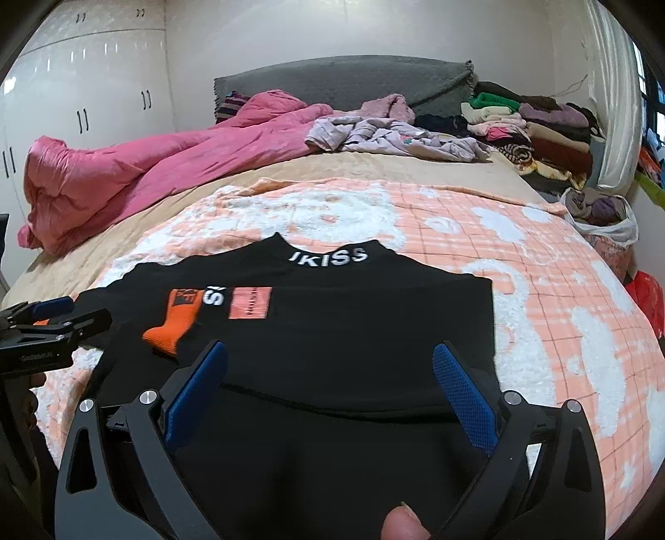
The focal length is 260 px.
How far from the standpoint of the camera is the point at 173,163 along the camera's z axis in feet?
2.460

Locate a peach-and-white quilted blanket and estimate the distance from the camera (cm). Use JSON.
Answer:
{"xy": [540, 332], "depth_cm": 20.1}

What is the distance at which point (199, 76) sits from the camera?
1.740m

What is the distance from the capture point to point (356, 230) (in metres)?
0.391

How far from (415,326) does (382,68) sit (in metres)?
2.025

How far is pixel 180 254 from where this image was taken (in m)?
0.355

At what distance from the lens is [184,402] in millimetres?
66

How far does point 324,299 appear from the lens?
260 millimetres

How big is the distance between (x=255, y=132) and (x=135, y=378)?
0.962m

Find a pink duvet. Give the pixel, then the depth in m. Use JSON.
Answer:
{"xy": [124, 175], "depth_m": 0.604}

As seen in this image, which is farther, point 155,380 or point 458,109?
point 458,109

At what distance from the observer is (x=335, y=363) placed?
202 mm

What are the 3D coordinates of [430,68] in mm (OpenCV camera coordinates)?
(754, -1542, 1346)

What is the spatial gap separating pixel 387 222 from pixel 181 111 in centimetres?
287.4

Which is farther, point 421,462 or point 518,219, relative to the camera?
point 518,219

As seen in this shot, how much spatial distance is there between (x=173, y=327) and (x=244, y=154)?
2.511 ft

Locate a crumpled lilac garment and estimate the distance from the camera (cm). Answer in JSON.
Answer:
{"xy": [395, 137], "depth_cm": 83.2}

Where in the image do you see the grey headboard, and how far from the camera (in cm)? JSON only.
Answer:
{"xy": [344, 83], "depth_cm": 153.8}

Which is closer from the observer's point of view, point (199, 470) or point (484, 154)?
point (199, 470)

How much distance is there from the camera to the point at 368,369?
0.195 m

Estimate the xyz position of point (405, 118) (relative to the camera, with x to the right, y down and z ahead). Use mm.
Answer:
(469, -976, 1347)
